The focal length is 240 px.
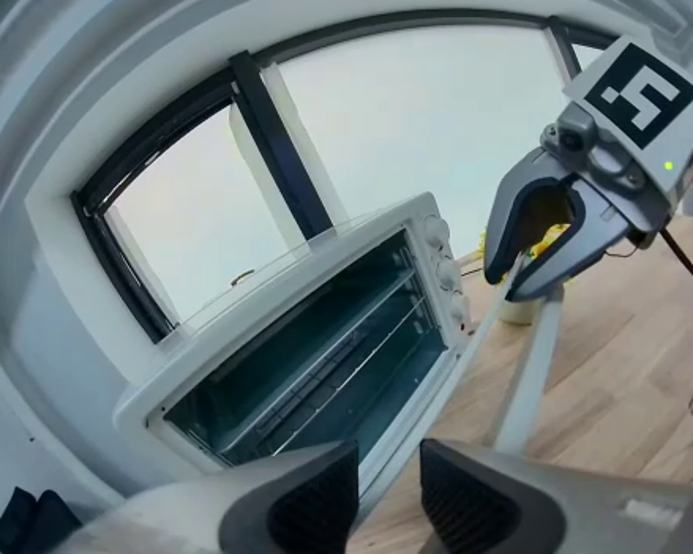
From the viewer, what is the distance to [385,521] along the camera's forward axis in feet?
0.594

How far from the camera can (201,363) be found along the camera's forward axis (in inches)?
6.02

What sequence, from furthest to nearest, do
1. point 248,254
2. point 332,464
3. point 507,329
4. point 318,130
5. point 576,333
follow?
point 248,254, point 318,130, point 507,329, point 576,333, point 332,464

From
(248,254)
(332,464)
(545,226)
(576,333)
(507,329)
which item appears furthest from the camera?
(248,254)

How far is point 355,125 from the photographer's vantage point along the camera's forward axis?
906mm

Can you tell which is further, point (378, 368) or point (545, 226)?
point (378, 368)

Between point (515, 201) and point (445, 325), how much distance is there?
0.233 metres

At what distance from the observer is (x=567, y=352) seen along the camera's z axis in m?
0.253

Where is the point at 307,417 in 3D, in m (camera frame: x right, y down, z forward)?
(-0.081, 0.259, 0.398)

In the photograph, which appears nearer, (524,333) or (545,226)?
(545,226)

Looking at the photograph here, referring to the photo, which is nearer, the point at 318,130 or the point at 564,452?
the point at 564,452

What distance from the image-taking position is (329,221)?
3.052 feet

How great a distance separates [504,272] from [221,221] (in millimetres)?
1070

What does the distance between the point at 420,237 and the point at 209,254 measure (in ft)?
3.283

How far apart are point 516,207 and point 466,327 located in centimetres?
26.8

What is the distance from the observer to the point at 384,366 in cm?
41.5

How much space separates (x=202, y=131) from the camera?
85.8cm

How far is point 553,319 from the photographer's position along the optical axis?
0.127 metres

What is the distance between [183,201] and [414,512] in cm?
122.4

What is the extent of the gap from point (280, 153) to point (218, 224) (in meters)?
0.394

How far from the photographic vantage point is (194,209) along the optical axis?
95.2 centimetres

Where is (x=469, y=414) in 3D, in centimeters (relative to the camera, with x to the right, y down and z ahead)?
(16.4, 18.3, 25.8)

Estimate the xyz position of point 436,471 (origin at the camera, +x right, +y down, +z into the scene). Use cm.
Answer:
(3.7, 8.3, 7.6)
